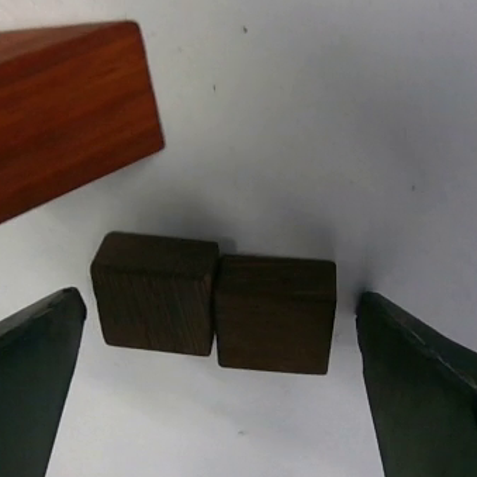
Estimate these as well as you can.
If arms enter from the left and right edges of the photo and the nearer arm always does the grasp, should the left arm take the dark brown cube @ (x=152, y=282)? yes
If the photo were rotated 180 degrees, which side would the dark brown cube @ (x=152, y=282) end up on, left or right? right
